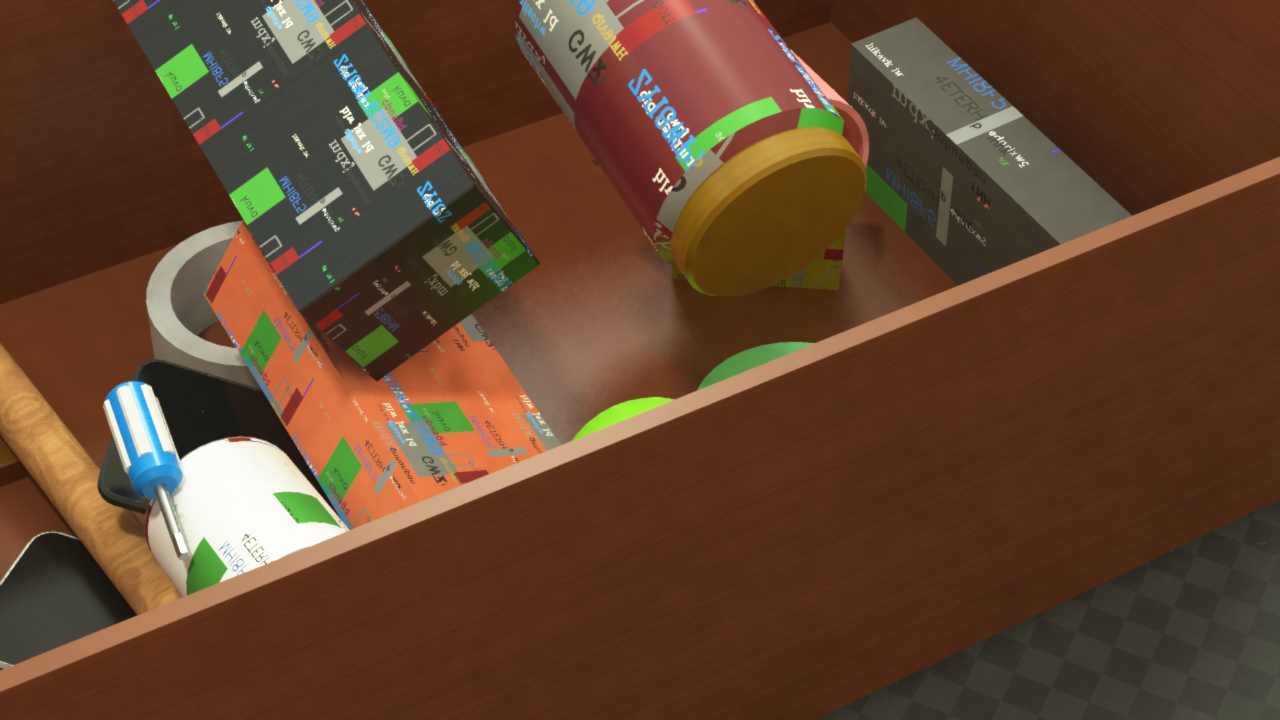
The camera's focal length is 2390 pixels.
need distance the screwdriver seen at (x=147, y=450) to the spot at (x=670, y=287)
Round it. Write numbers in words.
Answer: Thirteen inches.
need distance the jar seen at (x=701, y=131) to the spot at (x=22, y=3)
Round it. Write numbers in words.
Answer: Thirteen inches.
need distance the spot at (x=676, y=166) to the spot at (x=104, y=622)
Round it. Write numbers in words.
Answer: Twelve inches.
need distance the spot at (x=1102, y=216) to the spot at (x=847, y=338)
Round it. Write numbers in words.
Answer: Twelve inches.
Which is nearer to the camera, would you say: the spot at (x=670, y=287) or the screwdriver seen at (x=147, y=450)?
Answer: The screwdriver seen at (x=147, y=450).
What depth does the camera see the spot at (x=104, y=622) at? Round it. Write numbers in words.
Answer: Thirty-nine inches.
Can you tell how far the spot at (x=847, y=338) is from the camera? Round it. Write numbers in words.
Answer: Thirty-three inches.
